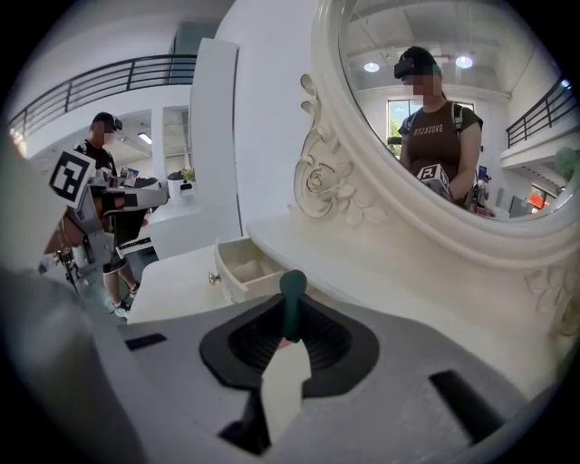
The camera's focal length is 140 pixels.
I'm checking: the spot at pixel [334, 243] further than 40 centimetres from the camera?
no
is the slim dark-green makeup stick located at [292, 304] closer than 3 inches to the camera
no
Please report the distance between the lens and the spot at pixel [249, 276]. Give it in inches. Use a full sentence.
From the viewpoint of this photo, the spot at pixel [249, 276] is 8.7 inches away.
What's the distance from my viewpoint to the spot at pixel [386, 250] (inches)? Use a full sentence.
The distance between the lens and the spot at pixel [386, 250] is 7.3 inches.
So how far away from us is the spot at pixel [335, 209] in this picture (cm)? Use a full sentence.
The range from the camera to the spot at pixel [335, 209] is 24.5 centimetres.
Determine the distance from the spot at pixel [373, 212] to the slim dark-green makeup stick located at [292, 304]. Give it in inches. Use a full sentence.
The spot at pixel [373, 212] and the slim dark-green makeup stick located at [292, 304] sit about 7.0 inches from each other.
